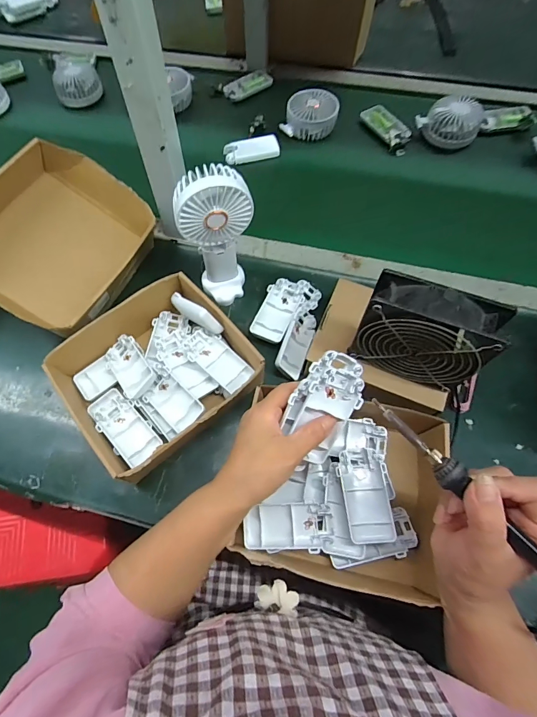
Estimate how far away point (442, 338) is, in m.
0.36
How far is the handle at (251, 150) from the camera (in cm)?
66.4
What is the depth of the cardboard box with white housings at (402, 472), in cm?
40.8
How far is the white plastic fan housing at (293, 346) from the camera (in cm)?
49.4
